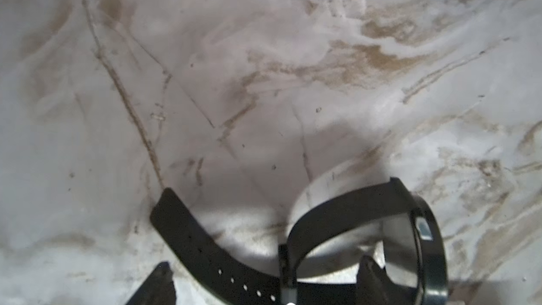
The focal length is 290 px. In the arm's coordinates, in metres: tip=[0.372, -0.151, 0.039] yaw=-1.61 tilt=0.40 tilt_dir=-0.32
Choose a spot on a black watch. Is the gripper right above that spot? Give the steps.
Black watch: at (231, 267)
Where the gripper would land: (252, 233)
Error right in the picture ≈ -0.010 m
Error up in the picture ≈ -0.011 m
Picture right, in the arm's axes = (cos(yaw), sin(yaw)) = (cos(-1.61), sin(-1.61)) = (-0.039, -0.999)
Picture up, in the arm's axes = (-sin(yaw), cos(yaw)) = (0.999, -0.039)
Move = error right * picture right + error up * picture up = -0.010 * (-0.039, -0.999) + (-0.011) * (0.999, -0.039) = (-0.011, 0.010) m
Target = tip + move = (0.372, -0.151) + (-0.011, 0.010) = (0.361, -0.141) m
Length of the move = sqrt((-0.011)^2 + 0.010^2) = 0.015 m
Lined up (within 0.02 m)? 0.015 < 0.02, so yes
